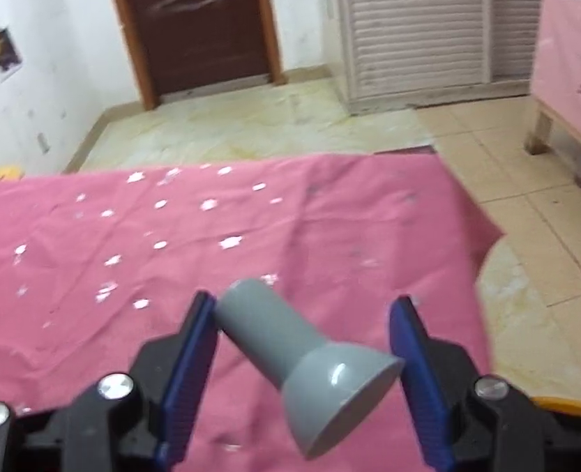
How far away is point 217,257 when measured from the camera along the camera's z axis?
295 millimetres

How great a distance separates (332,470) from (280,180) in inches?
9.26

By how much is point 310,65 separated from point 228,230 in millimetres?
2414

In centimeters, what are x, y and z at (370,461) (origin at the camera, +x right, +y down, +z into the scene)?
(3.5, 10.3, 17.4)

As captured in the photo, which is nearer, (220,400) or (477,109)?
(220,400)

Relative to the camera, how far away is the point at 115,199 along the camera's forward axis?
1.221 feet

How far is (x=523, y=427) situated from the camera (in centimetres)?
6.4

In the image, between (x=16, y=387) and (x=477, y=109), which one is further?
(x=477, y=109)

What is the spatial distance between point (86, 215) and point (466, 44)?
6.653ft

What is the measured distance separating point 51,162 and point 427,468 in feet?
6.932

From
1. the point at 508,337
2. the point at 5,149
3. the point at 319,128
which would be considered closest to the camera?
the point at 508,337

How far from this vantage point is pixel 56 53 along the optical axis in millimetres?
1917

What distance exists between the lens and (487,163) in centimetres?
159.4

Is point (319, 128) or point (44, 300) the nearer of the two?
point (44, 300)

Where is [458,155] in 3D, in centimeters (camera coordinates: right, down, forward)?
(69.7, -32.9, 166.5)

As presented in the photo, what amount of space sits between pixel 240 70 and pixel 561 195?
1.937m

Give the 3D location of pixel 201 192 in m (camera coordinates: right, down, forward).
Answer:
(-0.075, -0.036, 0.357)

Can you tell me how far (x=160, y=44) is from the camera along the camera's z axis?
7.631ft

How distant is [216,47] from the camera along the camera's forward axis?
2376 millimetres

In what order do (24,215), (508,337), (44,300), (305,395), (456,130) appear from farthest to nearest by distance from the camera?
(456,130) > (508,337) > (24,215) > (44,300) > (305,395)

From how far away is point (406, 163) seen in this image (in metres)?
0.342

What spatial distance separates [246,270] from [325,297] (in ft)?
0.190

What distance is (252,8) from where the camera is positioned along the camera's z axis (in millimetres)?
2234
